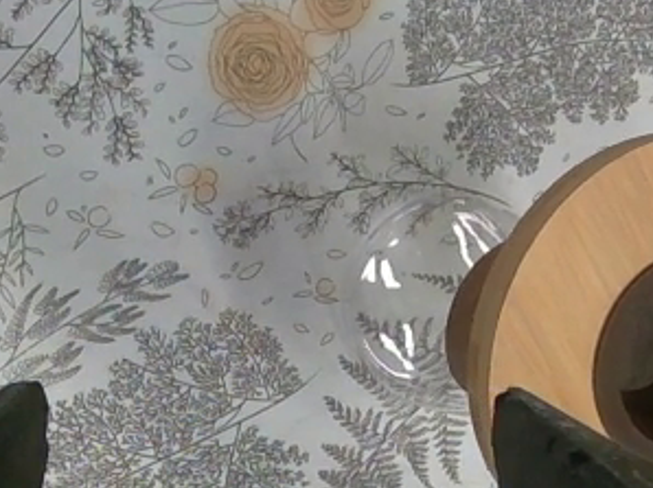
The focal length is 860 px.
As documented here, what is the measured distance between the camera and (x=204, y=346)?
1.104 ft

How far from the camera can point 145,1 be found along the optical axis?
1.038ft

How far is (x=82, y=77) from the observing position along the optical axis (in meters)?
0.31

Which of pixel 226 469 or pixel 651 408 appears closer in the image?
pixel 651 408

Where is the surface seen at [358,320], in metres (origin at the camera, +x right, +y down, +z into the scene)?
(0.013, 0.032, 0.356)

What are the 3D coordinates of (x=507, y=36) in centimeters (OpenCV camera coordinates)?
(7.4, -8.6, 36.4)

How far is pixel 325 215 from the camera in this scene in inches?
13.65

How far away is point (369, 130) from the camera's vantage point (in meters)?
0.35

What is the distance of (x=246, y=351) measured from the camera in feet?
1.12

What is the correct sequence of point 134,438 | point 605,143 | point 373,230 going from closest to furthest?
point 134,438 → point 373,230 → point 605,143

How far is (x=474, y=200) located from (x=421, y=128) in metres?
0.04

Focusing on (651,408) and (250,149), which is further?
(250,149)

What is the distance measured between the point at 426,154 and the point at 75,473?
19.1cm

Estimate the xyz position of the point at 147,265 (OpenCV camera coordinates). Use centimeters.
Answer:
(-6.9, 0.9, 32.6)

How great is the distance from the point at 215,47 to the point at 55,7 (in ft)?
0.20

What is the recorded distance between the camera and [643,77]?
387mm

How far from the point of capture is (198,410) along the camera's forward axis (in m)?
0.34

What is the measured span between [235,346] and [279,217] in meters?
0.06

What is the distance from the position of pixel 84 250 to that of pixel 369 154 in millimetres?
119

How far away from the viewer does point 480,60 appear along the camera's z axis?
1.187 feet

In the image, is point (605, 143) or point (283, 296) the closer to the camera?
point (283, 296)

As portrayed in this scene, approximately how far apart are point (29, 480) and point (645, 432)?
6.49 inches

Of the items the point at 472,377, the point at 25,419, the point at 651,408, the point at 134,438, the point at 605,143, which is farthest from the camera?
the point at 605,143
